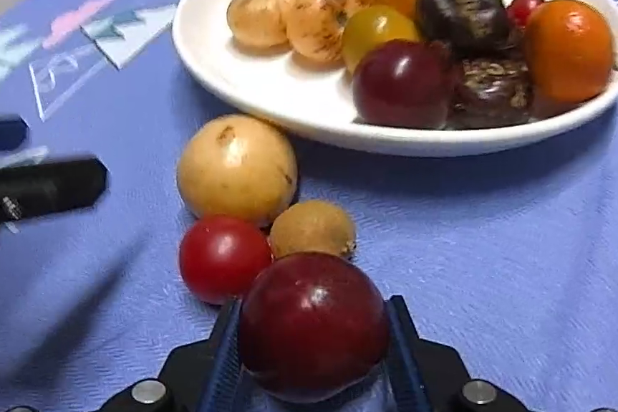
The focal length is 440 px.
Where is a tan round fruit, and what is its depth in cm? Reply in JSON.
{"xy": [237, 166], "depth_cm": 15.0}
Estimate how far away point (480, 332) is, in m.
0.134
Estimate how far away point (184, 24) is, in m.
0.214
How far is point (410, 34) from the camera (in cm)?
17.6
